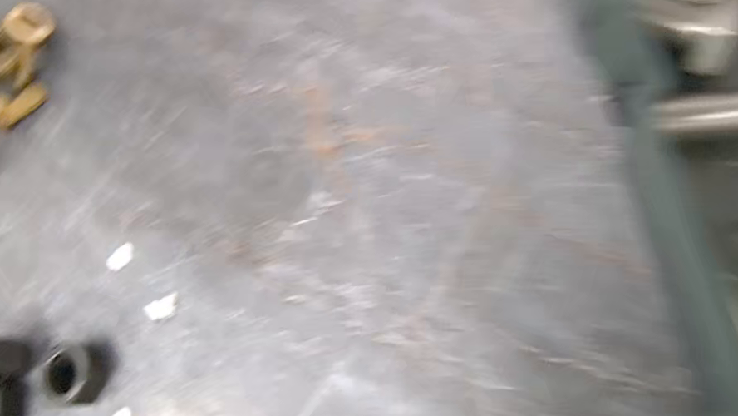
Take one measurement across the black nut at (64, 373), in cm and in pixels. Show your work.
True size ≈ 2.6 cm
Opposite edges: (39, 373), (109, 373)
Size in the image = 109 − 39 = 70 px
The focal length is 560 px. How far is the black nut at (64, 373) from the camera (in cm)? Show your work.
Distance = focal length × true size / size in the image = 560 × 2.6 / 70 = 20.8 cm
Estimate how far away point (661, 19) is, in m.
0.18
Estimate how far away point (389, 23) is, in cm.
23.2
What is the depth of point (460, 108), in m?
0.21
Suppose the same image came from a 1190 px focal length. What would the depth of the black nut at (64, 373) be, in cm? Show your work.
Distance = focal length × true size / size in the image = 1190 × 2.6 / 70 = 44.2 cm
